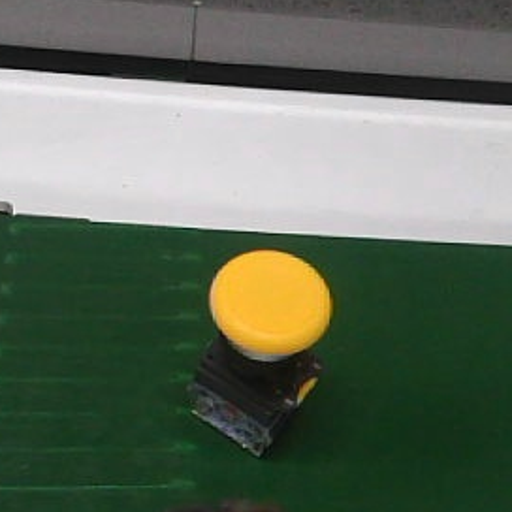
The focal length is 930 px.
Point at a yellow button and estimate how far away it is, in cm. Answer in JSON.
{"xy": [270, 300], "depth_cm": 28.5}
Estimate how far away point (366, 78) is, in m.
0.547
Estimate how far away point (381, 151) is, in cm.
52.4
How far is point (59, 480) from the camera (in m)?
0.328
